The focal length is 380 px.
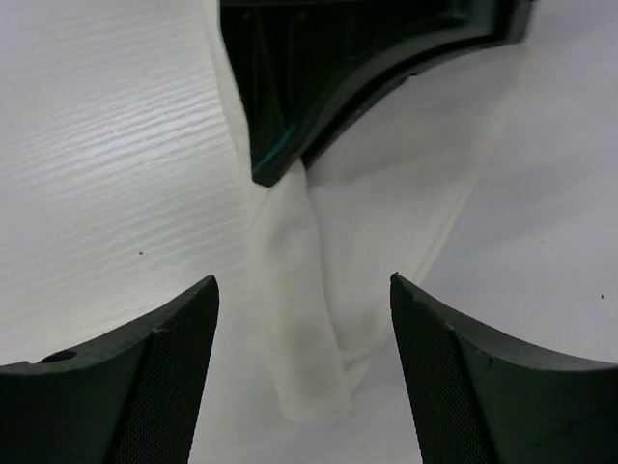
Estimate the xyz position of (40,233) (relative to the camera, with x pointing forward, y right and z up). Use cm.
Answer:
(19.6, -14.0, 0.0)

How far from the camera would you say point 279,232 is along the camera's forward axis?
21.1 cm

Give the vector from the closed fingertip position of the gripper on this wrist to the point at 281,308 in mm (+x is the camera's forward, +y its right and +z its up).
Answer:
(63, -12, -22)

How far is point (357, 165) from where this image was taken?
0.217 m

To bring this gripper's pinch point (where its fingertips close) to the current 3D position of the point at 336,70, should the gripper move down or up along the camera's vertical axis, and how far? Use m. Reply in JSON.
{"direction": "up", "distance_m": 0.076}

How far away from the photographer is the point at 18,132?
194mm

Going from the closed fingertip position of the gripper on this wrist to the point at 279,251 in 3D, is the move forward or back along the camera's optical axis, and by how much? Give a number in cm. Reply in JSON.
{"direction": "forward", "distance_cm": 6.3}

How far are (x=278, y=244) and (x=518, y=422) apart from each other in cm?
16.0

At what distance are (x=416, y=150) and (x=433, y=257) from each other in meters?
0.064

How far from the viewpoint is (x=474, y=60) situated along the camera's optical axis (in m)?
0.227

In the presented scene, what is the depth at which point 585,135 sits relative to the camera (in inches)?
9.31

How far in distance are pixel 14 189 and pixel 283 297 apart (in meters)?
0.152

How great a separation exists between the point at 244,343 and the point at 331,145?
12.1 cm

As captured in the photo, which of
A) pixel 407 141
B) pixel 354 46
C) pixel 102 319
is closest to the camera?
pixel 354 46

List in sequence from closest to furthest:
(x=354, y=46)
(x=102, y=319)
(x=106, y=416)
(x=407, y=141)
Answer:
1. (x=106, y=416)
2. (x=354, y=46)
3. (x=102, y=319)
4. (x=407, y=141)

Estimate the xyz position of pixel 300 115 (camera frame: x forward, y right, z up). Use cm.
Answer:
(15.1, -0.3, 4.7)

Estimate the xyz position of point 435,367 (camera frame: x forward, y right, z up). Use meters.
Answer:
(0.103, 0.035, -0.037)

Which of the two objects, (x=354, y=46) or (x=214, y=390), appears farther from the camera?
(x=214, y=390)

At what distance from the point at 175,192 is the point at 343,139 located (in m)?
0.098

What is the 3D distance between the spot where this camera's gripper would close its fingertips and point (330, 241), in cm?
7.0

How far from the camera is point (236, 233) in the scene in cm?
20.9

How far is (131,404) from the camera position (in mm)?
81

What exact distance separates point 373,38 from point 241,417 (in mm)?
196

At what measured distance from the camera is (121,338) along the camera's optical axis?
89mm

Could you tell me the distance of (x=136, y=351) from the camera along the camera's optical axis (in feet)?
0.273

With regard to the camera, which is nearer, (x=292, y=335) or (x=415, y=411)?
(x=415, y=411)

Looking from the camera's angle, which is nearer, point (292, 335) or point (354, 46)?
point (354, 46)
